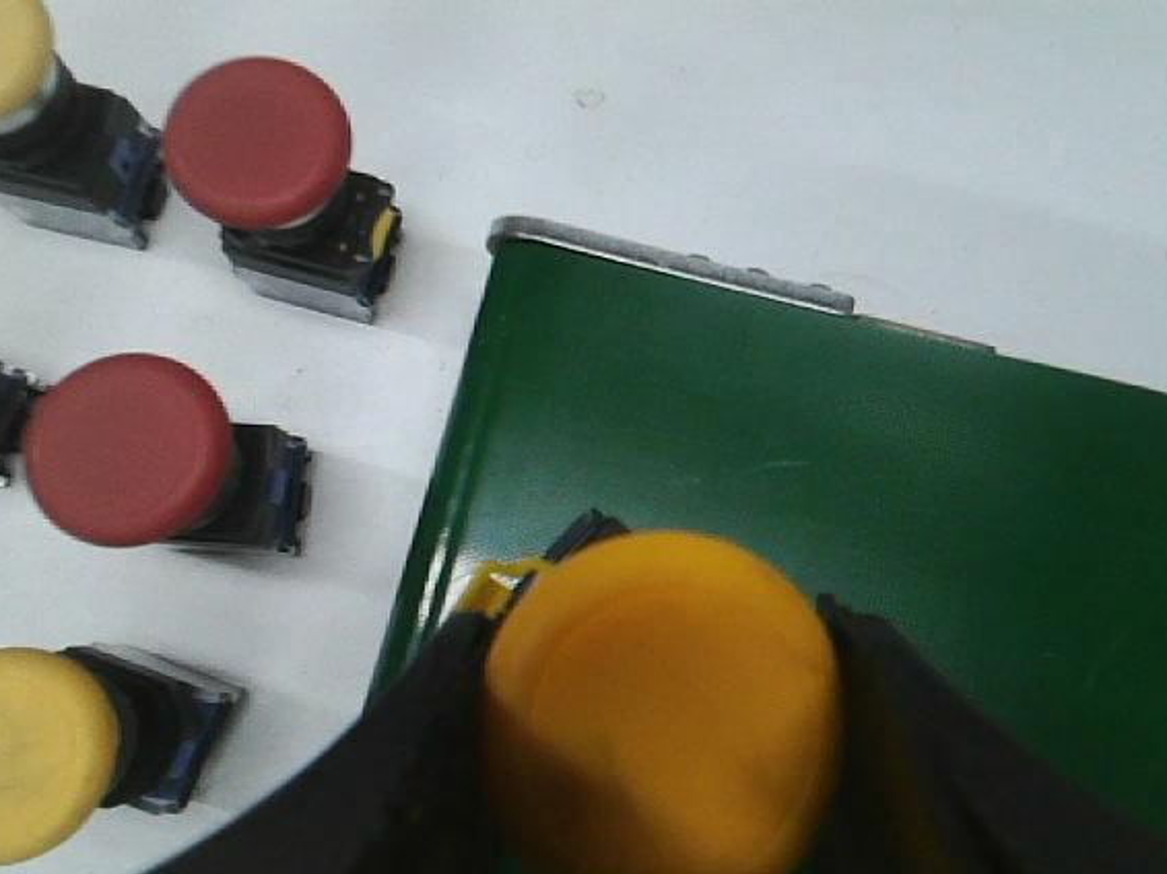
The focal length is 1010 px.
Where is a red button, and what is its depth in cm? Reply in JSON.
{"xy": [128, 442], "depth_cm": 19.5}
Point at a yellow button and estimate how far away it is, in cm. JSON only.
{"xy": [56, 720], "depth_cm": 18.4}
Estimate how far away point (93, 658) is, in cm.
22.8
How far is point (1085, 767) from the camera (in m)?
0.205
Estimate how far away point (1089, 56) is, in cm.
31.7
